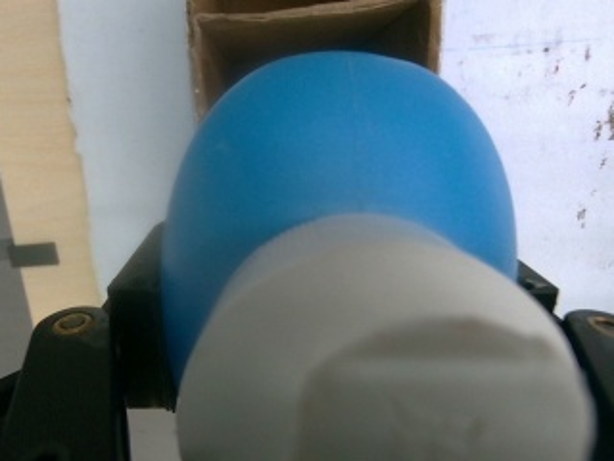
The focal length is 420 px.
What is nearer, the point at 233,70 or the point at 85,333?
the point at 85,333

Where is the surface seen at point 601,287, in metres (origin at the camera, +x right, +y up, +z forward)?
(0.257, -0.050, 0.388)

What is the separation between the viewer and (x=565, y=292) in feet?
1.27

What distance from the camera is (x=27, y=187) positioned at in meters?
0.34

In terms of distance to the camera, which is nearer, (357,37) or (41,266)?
(357,37)

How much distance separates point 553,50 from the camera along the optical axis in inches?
13.20

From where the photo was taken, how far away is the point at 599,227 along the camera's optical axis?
37.4 centimetres

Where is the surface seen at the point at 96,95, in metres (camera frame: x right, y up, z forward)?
(-0.169, 0.109, 0.319)

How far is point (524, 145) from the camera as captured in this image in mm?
351

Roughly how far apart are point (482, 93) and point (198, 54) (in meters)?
0.26

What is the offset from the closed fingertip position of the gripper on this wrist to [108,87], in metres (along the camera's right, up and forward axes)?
(-0.158, 0.122, 0.204)

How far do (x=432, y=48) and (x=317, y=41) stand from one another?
2.60 inches

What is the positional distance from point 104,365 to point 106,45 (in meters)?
0.32

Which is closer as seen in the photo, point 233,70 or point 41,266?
point 233,70

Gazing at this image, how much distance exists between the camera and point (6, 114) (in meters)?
0.33

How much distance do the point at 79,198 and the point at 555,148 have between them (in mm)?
402

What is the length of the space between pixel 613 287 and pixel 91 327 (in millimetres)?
439

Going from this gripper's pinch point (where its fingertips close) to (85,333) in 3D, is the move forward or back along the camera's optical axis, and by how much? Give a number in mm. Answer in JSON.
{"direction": "back", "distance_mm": 37}

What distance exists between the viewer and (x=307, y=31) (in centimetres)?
19.7

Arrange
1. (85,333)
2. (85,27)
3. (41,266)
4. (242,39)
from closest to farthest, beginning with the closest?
(85,333) < (242,39) < (85,27) < (41,266)

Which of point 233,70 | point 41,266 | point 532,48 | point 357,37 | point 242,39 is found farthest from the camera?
point 41,266

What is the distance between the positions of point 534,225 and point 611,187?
0.07m

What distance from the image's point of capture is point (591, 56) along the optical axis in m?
0.34

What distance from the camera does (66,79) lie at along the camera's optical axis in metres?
0.32

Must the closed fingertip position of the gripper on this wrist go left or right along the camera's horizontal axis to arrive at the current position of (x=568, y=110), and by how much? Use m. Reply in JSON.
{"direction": "right", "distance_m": 0.207}

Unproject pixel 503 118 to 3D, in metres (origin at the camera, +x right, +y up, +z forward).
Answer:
(0.155, 0.089, 0.345)

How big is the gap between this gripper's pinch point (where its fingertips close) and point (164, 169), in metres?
0.26
